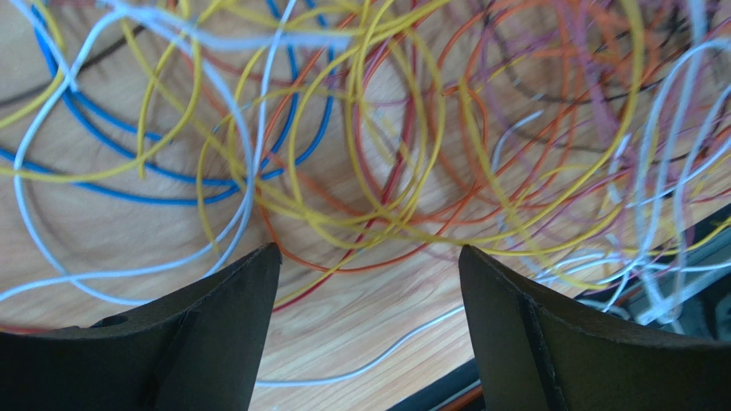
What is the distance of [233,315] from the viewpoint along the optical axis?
100 millimetres

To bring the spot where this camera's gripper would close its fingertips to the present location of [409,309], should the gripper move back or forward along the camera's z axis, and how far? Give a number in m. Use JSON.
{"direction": "forward", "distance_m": 0.034}

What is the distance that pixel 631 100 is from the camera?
0.564 feet

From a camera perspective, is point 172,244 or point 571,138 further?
point 571,138

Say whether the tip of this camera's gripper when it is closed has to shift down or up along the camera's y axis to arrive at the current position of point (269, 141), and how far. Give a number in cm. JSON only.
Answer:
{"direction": "up", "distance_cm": 4.5}

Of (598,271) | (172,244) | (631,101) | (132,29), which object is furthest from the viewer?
(598,271)

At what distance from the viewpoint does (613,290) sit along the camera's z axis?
21.6cm

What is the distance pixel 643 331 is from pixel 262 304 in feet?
0.345

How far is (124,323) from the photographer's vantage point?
0.070 metres

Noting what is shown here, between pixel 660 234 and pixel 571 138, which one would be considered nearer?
pixel 571 138

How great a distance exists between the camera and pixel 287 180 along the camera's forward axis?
149 millimetres

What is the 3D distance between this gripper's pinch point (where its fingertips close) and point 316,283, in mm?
31

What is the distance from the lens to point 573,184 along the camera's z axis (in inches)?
7.30

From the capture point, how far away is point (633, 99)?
0.565ft

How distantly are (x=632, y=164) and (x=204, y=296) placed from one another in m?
0.209

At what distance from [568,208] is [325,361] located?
14.5 centimetres

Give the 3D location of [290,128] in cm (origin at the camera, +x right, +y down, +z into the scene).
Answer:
(-3.1, -3.1, 14.3)

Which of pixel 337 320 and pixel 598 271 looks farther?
pixel 598 271

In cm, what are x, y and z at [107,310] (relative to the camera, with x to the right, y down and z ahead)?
(-10.5, 4.1, 14.6)

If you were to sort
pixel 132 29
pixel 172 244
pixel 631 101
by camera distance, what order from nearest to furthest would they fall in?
1. pixel 132 29
2. pixel 172 244
3. pixel 631 101

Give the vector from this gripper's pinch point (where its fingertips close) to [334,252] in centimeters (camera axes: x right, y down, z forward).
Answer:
(-1.5, 0.0, 1.5)

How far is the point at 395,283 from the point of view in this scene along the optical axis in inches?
6.95

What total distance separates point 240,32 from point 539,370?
137mm

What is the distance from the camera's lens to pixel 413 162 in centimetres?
16.1

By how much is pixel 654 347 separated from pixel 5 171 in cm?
18.0

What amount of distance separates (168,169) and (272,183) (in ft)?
0.125

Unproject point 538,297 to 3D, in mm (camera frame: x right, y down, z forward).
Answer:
(42, 22, 92)
